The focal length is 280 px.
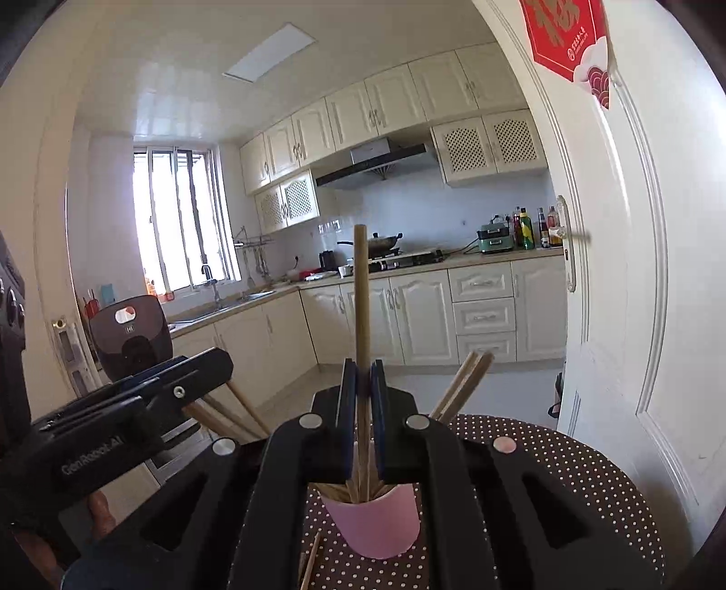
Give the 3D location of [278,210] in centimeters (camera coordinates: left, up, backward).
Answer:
(77.8, 81.4, -247.2)

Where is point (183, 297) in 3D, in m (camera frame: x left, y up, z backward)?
(1.401, -0.005, -1.894)

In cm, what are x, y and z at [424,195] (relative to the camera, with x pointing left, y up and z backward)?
(-49.0, 79.6, -207.4)

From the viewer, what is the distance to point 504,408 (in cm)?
126.0

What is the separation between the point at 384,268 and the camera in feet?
6.565

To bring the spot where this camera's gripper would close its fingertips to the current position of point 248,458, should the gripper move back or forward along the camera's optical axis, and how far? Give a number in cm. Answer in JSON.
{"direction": "back", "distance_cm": 6.5}

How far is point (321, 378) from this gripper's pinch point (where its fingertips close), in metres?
2.139

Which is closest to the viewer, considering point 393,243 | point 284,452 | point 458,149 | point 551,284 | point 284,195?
point 284,452

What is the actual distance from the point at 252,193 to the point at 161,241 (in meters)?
1.031

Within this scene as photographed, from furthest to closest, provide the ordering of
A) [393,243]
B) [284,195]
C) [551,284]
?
[284,195], [393,243], [551,284]

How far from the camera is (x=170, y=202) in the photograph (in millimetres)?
1835

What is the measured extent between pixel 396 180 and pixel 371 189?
0.235 metres

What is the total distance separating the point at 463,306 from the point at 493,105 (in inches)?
53.28

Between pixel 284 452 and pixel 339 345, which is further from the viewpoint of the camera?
pixel 339 345

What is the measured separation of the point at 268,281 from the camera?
2642 millimetres

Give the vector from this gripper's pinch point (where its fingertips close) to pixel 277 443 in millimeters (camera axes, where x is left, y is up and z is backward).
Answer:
(24, -3, 63)

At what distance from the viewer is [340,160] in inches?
82.59

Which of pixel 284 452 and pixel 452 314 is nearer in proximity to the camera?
pixel 284 452

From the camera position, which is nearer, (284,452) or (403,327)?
(284,452)

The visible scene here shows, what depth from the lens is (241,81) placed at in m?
1.356

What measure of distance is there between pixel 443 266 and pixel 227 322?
137.8cm

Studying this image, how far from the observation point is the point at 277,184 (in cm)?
238.7

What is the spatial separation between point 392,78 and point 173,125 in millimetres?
1725

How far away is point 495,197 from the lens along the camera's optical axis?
1821 millimetres

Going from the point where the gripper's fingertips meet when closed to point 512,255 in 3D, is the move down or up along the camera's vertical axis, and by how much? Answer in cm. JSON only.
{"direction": "up", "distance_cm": 28.0}

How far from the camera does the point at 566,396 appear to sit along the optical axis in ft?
2.081

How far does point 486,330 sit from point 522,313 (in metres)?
0.255
